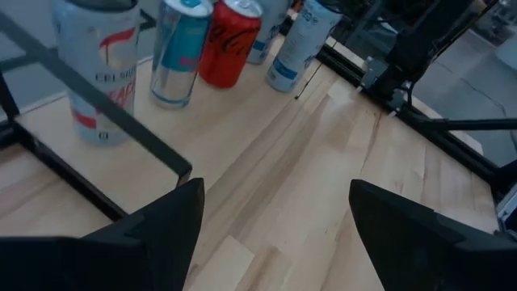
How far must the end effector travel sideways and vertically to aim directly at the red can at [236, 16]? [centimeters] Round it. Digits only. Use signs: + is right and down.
[-4, -10]
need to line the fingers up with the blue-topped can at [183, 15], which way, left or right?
left
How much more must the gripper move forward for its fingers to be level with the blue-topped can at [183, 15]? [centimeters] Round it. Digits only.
18
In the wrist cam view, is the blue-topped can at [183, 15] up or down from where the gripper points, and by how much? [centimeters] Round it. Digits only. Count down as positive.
-9
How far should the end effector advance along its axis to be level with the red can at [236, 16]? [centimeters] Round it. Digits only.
25
